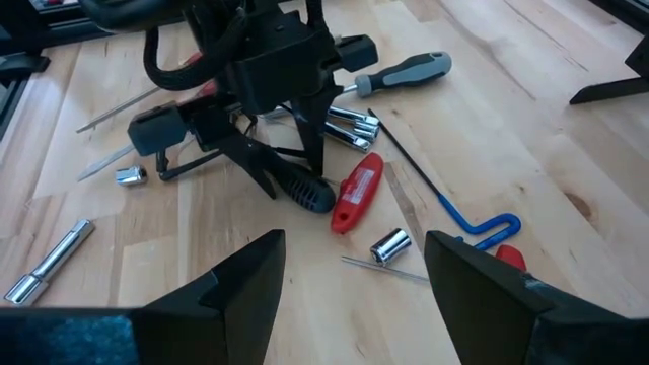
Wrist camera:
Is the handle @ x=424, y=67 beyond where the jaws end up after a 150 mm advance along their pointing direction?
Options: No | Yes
Yes
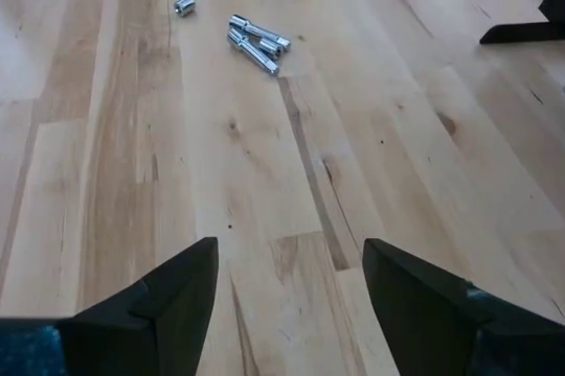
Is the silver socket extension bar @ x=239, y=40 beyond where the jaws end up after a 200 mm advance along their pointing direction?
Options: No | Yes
Yes
